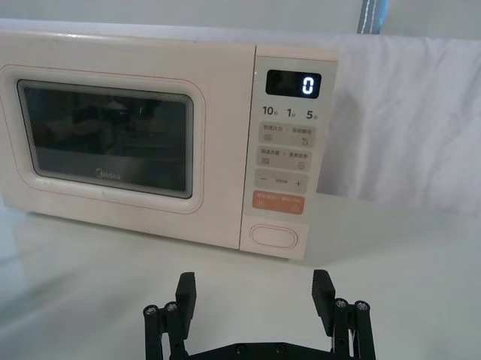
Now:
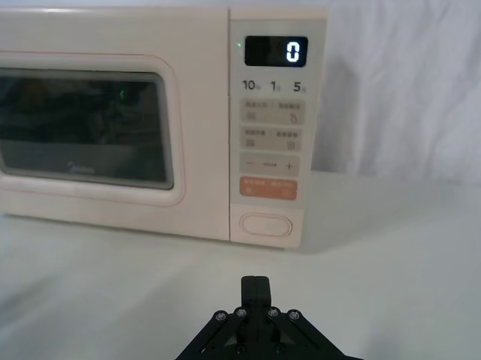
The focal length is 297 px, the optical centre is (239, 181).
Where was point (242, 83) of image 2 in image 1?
[262, 109]
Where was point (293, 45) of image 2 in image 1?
[308, 80]
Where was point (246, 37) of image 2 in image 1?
[269, 71]
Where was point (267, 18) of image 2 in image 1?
[288, 56]
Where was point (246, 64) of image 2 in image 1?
[267, 92]
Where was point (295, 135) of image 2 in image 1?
[305, 156]
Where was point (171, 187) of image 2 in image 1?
[189, 197]
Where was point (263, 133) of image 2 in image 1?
[277, 153]
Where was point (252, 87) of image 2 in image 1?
[270, 112]
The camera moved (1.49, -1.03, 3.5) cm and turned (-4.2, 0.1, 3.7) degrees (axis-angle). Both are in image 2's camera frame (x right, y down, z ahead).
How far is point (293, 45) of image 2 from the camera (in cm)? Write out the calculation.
In image 1: (308, 80)
Lens distortion: small
Corrected for the turn = (308, 80) rotated by (4.2, -0.1, -3.7) degrees = (302, 51)
Parallax in x = 302 - 293 = 9 px, too small to triangulate
Depth by eye: about 24.2 cm
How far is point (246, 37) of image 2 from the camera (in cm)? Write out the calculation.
In image 1: (269, 71)
Lens distortion: small
Corrected for the turn = (269, 71) rotated by (4.2, -0.1, -3.7) degrees = (261, 44)
Parallax in x = 261 - 246 = 15 px
Pixels from centre = 261 - 239 = 22 px
Depth = (focal length * move right - pixels from centre * move ahead) / parallax = (297 * 1.49 - 22 * 3.5) / 15 = (442.53 - 77) / 15 = 365.53 / 15 = 24.4 cm
